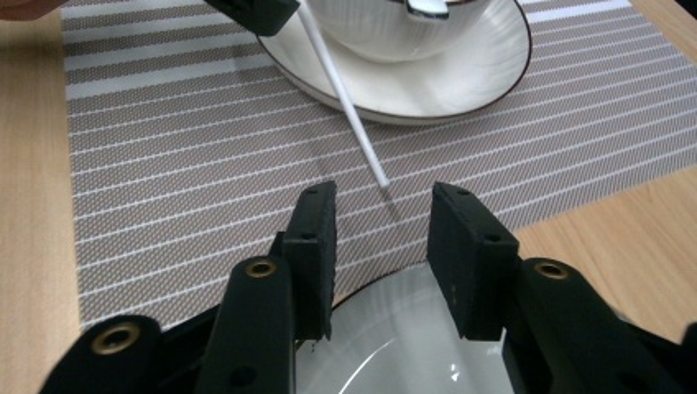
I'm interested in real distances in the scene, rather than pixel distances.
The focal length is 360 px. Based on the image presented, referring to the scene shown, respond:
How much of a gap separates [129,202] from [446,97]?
189 mm

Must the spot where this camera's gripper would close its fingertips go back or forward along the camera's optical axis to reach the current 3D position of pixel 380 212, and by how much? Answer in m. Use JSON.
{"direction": "forward", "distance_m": 0.080}

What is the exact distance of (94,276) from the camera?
15.9 centimetres

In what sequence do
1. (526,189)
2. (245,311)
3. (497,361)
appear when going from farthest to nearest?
(526,189)
(497,361)
(245,311)

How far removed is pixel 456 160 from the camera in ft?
0.71

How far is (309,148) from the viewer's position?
0.20 metres

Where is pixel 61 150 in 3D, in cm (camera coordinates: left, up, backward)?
(14.9, 2.4, -18.5)

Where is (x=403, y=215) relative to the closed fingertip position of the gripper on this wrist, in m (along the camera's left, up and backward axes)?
(-0.021, -0.004, -0.081)

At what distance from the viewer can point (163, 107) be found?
204 millimetres

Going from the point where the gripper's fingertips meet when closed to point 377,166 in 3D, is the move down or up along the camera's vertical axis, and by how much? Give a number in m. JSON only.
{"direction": "up", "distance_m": 0.022}

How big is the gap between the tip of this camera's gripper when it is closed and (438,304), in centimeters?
5.8

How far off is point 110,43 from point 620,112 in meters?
0.35

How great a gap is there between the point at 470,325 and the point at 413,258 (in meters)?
0.10

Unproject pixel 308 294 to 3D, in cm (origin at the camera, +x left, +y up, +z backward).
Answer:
(0.8, -2.1, -7.7)

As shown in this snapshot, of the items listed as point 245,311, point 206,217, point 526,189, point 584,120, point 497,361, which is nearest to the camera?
point 245,311

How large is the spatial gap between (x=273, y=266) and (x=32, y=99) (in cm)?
21.4

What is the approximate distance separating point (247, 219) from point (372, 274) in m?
0.07

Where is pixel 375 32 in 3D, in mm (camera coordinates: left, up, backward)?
(-14, 83, -181)

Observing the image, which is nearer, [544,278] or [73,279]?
[544,278]

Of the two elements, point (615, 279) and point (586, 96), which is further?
point (586, 96)

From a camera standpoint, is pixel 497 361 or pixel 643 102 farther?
pixel 643 102

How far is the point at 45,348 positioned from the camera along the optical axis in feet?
0.47

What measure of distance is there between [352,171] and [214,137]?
0.262ft

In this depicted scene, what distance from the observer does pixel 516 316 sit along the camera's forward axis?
72mm

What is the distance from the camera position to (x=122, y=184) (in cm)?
18.0

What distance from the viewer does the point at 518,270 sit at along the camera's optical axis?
2.86 inches

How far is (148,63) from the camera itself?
0.22 meters
